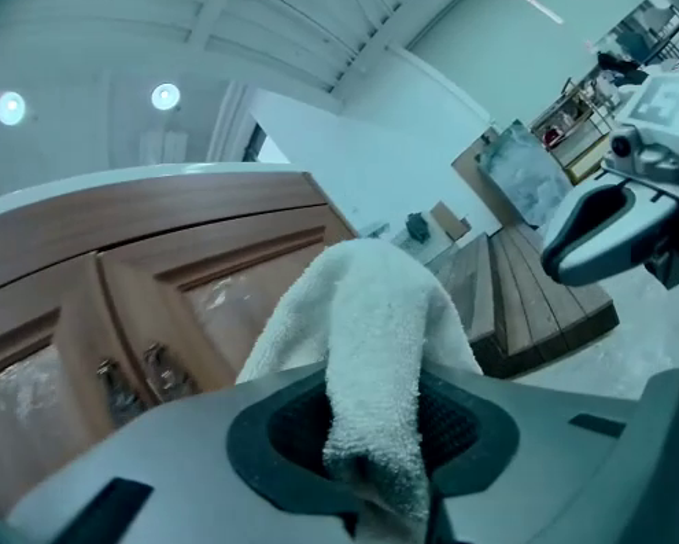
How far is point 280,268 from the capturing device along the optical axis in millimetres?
217

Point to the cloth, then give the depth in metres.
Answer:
[371, 338], 0.070 metres

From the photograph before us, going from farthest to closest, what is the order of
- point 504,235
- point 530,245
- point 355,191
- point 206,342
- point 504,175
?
point 355,191, point 504,235, point 504,175, point 530,245, point 206,342

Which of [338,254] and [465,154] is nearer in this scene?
[338,254]

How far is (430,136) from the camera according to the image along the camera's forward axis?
2082 mm

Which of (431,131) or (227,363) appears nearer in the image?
(227,363)

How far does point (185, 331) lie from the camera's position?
0.136 m

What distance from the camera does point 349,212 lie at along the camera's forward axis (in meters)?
3.167

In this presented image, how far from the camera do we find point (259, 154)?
450.2 cm

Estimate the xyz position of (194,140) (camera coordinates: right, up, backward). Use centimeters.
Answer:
(-373.8, 317.6, -418.5)

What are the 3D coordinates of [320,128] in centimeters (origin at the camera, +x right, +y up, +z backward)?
(-36.4, 229.4, -293.1)

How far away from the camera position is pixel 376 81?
2.157 m

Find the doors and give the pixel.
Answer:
[136,311]

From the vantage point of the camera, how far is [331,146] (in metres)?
2.938

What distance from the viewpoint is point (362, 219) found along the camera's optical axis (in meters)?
3.076

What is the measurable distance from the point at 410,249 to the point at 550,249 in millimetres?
2645

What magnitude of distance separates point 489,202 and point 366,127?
192.5 centimetres

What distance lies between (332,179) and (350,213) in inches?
24.98

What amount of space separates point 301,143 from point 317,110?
632 mm
